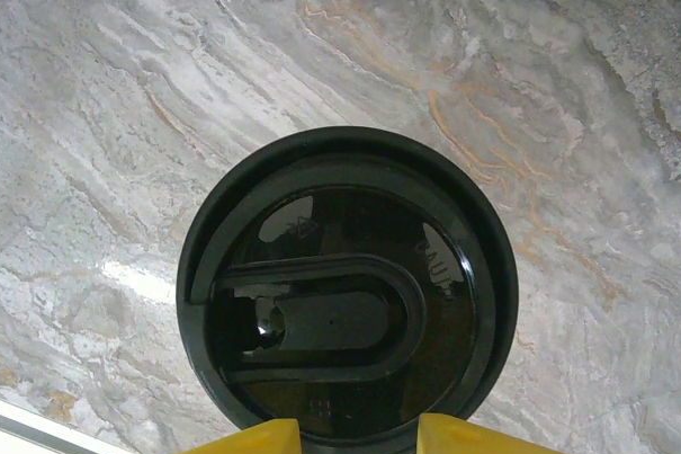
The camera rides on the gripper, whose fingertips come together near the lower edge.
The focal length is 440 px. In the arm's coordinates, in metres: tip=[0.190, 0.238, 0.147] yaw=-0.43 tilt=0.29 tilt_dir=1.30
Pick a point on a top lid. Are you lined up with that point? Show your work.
Top lid: pixel (342, 309)
Spot straight below the gripper: (361, 411)
Error right in the picture ≈ -0.004 m
Error up in the picture ≈ 0.026 m
Picture right, in the arm's axes = (cos(yaw), sin(yaw)) = (cos(-0.43), sin(-0.43)) = (0.909, -0.417)
Picture up, in the arm's axes = (-sin(yaw), cos(yaw)) = (0.417, 0.909)
Move = error right · picture right + error up · picture up = -0.004 · (0.909, -0.417) + 0.026 · (0.417, 0.909) = (0.007, 0.025) m
Target = tip + move = (0.190, 0.238) + (0.007, 0.025) = (0.197, 0.263) m
Length of the move = √(0.007² + 0.025²) = 0.026 m
Lined up (within 0.02 m)? 0.026 ≥ 0.02, so no
